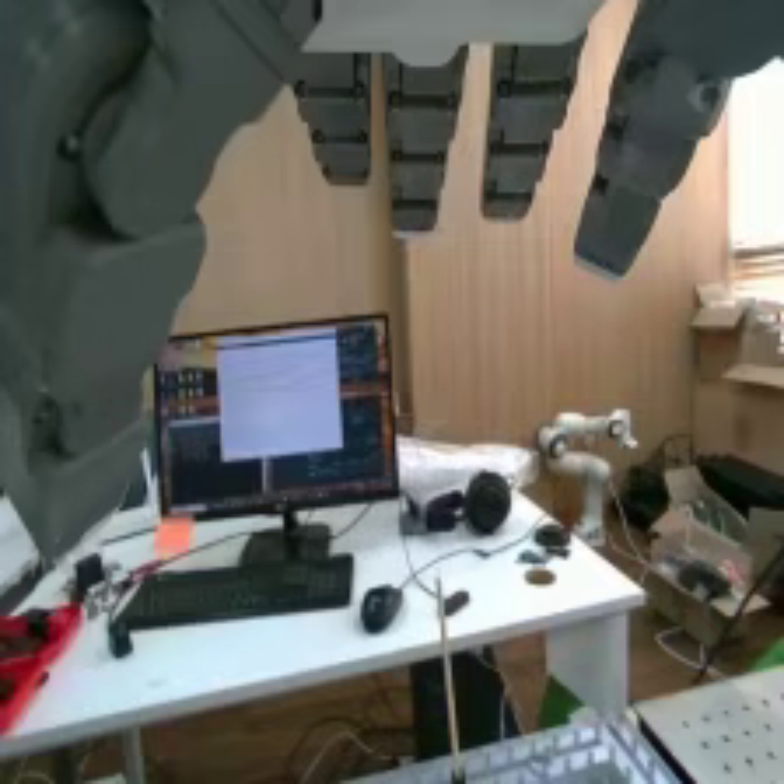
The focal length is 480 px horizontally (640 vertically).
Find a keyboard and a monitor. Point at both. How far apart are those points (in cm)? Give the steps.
Keyboard: pixel (162, 600), depth ≈ 93.3 cm
Monitor: pixel (267, 421), depth ≈ 108.8 cm
Gap in the image plane ≈ 30.5 cm
Depth gap = 108.8 - 93.3 = 15.5 cm
Straight-line distance = √(gap in the image plane² + depth gap²) = √(30.5² + 15.5²) = 34.2 cm
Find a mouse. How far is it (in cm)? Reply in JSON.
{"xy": [383, 607], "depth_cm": 82.0}
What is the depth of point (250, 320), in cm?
263.3
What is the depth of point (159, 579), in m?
1.009
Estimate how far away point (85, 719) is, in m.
0.681
